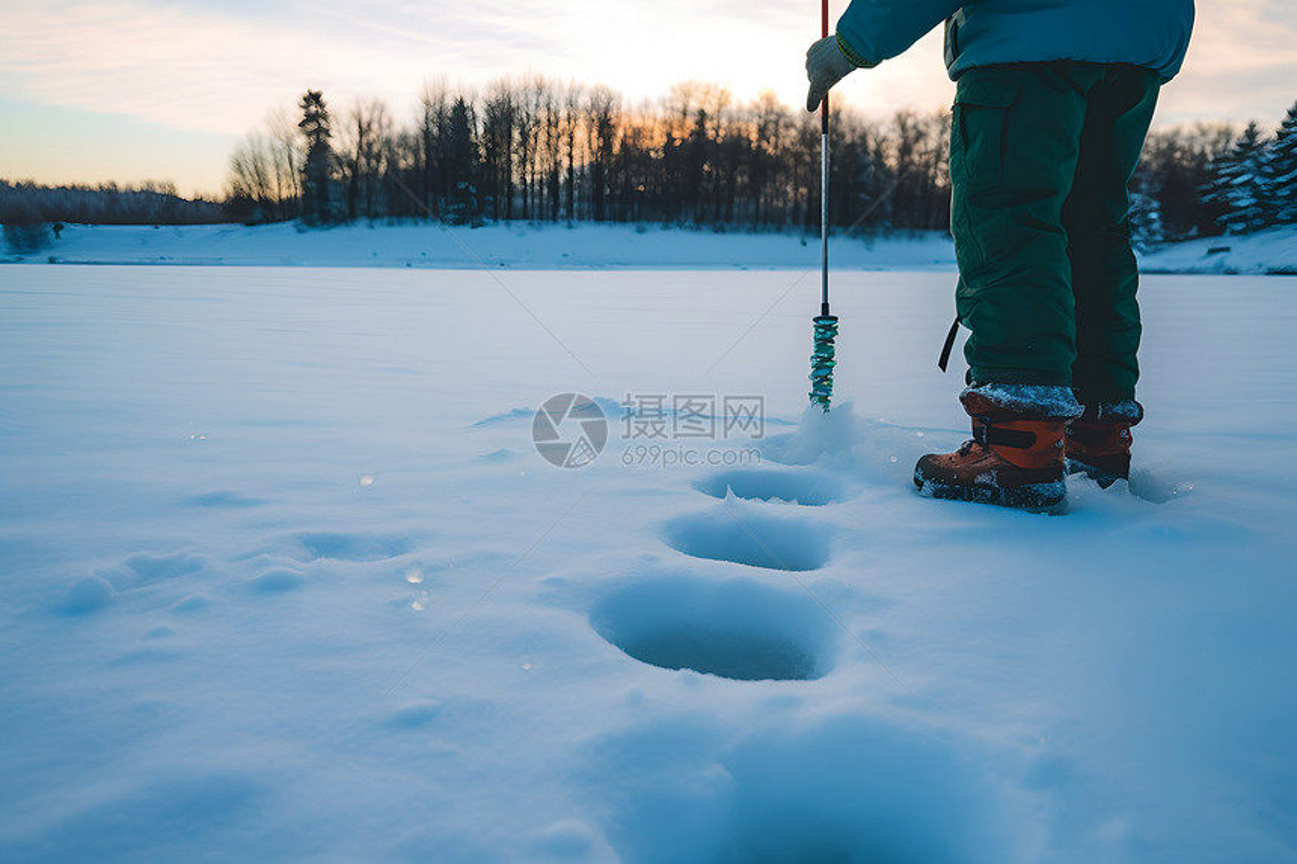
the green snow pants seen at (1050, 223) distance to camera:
1.57 meters
